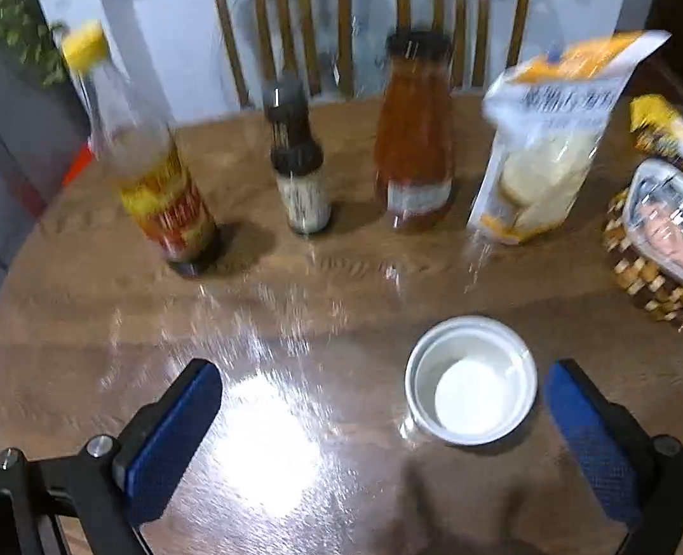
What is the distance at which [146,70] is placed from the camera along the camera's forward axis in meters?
1.13

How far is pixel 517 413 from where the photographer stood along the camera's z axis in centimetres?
21.7

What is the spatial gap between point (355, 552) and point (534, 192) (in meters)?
0.32

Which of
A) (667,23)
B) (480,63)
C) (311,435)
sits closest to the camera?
(311,435)

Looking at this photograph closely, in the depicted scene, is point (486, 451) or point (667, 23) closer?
point (486, 451)

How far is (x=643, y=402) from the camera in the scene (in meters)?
0.25

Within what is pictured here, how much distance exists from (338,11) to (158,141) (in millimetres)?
891

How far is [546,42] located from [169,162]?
1453 millimetres

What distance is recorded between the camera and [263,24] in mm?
928

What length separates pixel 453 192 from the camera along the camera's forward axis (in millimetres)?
393

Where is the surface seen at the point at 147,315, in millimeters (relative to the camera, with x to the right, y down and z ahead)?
(-194, 39, 352)

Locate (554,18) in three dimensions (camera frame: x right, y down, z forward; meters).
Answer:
(0.748, -0.935, 1.019)

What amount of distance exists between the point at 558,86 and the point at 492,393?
242mm

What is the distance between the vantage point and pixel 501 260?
0.34 metres

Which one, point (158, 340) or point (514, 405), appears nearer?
point (514, 405)

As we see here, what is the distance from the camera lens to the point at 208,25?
105.0 centimetres

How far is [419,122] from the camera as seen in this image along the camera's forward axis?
26.8 centimetres

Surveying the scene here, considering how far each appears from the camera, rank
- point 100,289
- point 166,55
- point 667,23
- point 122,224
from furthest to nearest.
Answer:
point 667,23, point 166,55, point 122,224, point 100,289

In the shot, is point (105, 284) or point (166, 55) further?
point (166, 55)

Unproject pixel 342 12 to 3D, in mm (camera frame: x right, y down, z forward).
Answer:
(-18, -714, 880)

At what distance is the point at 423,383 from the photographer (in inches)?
10.29

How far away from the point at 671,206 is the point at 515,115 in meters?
0.21

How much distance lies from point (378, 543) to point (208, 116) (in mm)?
1532
